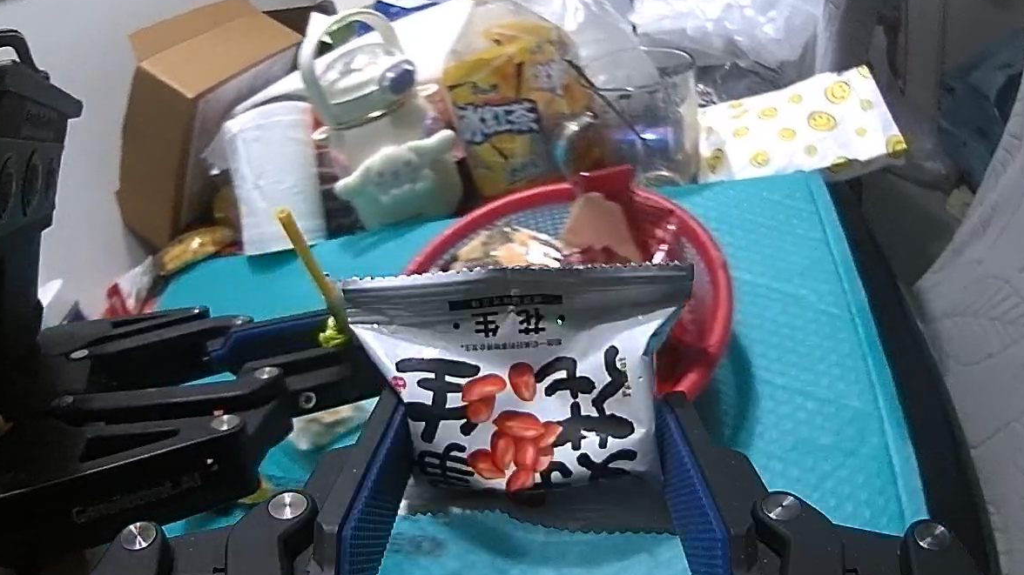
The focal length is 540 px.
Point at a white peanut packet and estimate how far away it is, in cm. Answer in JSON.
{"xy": [520, 375], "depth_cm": 11.2}
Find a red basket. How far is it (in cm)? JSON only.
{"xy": [694, 348], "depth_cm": 21.3}
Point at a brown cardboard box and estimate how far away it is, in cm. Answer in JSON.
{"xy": [200, 61], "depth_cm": 46.6}
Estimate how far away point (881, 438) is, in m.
0.204
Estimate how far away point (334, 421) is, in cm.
29.3
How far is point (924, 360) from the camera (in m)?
0.235
